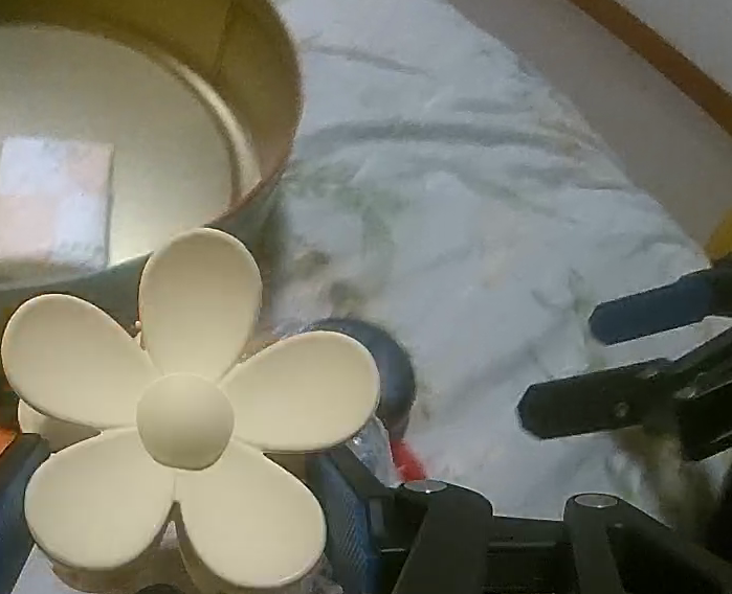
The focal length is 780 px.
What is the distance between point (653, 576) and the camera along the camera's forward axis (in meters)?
0.088

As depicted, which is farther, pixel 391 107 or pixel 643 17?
pixel 643 17

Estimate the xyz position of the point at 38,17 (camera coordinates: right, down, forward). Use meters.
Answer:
(-0.199, -0.177, 0.436)

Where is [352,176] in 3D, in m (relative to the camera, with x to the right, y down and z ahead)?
(-0.007, -0.069, 0.450)

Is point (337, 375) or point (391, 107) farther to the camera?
point (391, 107)

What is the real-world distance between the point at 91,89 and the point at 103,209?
0.413 feet

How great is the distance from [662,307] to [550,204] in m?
0.172

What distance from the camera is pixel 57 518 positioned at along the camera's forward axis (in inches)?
4.14

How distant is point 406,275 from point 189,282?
0.287 m

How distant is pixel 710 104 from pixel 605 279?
184.3 centimetres

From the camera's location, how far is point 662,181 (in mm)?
1735

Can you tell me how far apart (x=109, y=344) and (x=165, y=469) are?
0.080 ft

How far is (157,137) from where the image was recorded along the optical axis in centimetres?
41.9

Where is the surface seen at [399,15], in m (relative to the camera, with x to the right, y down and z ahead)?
(0.031, -0.211, 0.566)

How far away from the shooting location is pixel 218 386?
5.12 inches

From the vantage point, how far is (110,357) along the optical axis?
5.00 inches

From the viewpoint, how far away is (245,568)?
0.109 meters

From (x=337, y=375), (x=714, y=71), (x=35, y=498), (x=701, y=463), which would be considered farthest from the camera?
(x=714, y=71)

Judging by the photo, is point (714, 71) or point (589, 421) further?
point (714, 71)

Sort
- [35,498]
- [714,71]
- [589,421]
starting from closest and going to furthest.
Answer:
[35,498] → [589,421] → [714,71]

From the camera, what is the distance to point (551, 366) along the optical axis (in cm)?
41.0

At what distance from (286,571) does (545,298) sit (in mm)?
349

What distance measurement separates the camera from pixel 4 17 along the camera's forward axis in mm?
427
